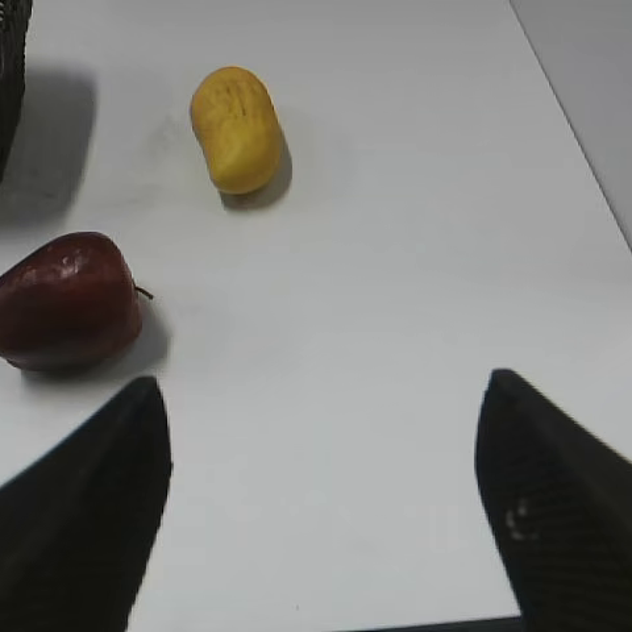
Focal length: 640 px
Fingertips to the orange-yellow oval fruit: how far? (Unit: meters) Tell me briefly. 0.384 metres, roughly.
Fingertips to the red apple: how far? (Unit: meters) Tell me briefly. 0.275 metres, roughly.
